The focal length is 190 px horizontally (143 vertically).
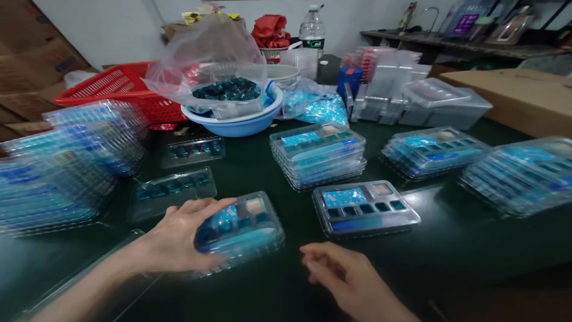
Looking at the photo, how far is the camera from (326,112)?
0.552m

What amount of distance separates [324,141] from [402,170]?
19.9 centimetres

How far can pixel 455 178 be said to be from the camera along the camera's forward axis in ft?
1.281

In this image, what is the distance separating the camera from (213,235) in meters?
0.292

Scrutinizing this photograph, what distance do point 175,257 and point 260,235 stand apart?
0.344ft

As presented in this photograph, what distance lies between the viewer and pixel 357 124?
618 mm

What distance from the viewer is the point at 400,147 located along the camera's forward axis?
1.317 ft

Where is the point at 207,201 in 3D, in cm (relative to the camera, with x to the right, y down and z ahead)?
(-12.2, 8.2, 31.4)

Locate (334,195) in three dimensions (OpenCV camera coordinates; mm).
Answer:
(91, 85, 376)

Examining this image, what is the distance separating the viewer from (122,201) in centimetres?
42.2

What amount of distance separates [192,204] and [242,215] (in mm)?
82

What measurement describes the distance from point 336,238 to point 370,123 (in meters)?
0.475

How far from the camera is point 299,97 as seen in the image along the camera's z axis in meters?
0.564

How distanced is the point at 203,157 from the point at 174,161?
0.245 ft

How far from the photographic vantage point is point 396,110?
498mm

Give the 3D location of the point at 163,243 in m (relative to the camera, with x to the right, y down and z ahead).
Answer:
(-0.139, 0.122, 0.237)

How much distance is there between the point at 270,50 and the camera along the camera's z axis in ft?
3.438

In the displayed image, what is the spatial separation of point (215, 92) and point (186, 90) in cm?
10.2
